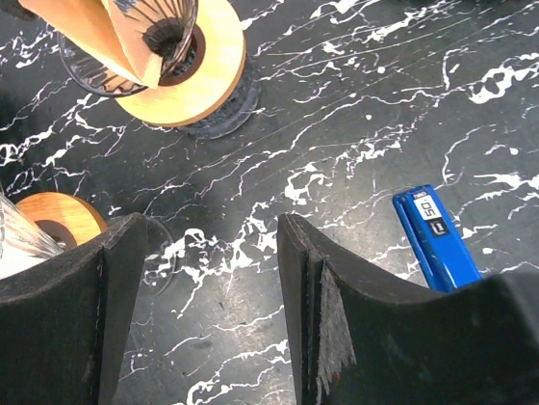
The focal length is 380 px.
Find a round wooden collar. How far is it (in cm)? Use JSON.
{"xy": [183, 103], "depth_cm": 29.6}
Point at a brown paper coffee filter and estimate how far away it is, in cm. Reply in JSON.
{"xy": [78, 7], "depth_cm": 20.9}
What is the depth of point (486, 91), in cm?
34.2
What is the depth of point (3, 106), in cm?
47.8
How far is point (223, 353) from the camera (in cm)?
36.5
